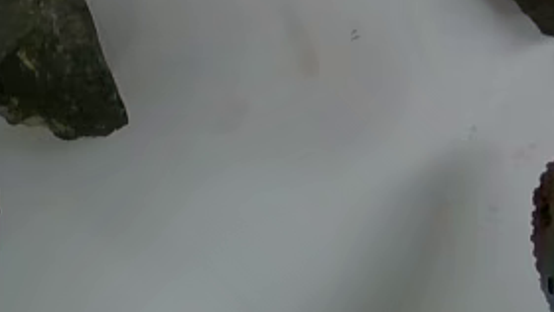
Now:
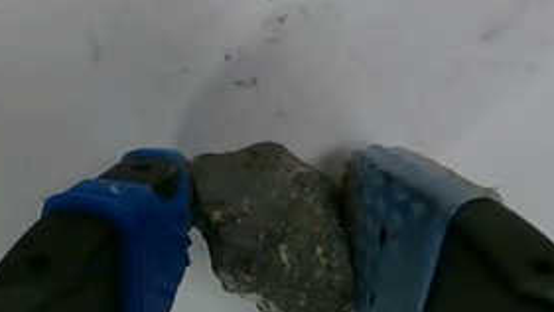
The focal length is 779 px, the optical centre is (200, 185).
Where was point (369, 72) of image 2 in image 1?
out of view
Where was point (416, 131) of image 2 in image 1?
out of view
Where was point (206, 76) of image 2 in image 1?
out of view
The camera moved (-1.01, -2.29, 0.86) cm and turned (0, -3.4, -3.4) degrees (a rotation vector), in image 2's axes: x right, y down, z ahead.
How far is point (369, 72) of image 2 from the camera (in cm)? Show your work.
In image 1: out of view, so can't triangulate
Depth ~ 11.0 cm
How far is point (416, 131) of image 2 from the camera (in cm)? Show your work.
In image 1: out of view, so can't triangulate
Depth ~ 11.4 cm
